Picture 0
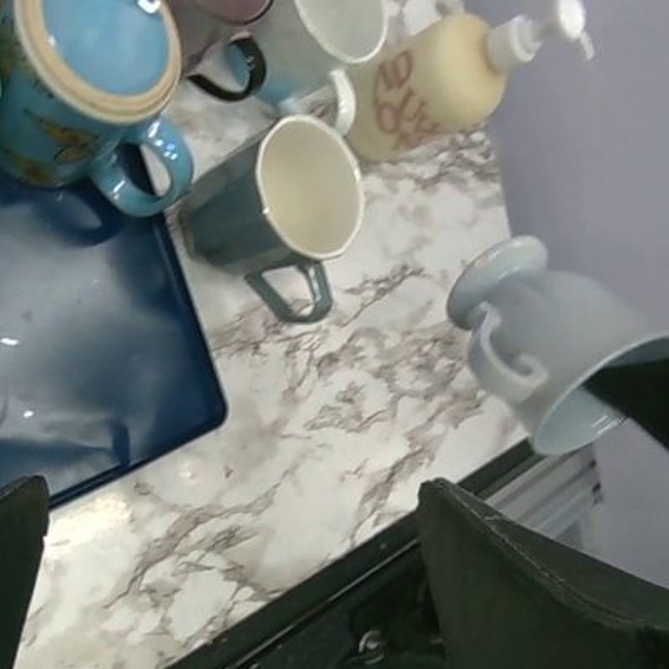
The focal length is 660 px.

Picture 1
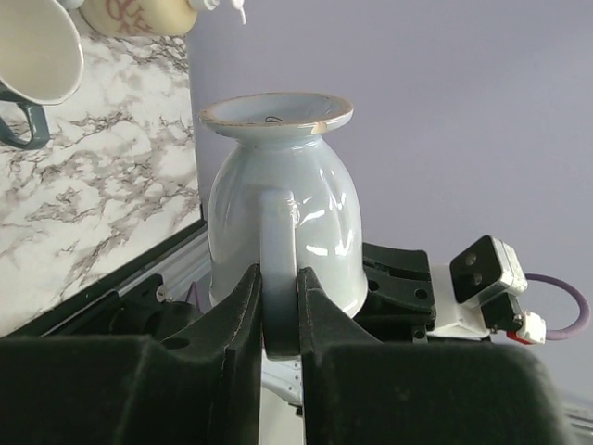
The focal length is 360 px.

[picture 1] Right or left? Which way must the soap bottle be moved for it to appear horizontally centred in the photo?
right
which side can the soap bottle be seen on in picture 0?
right
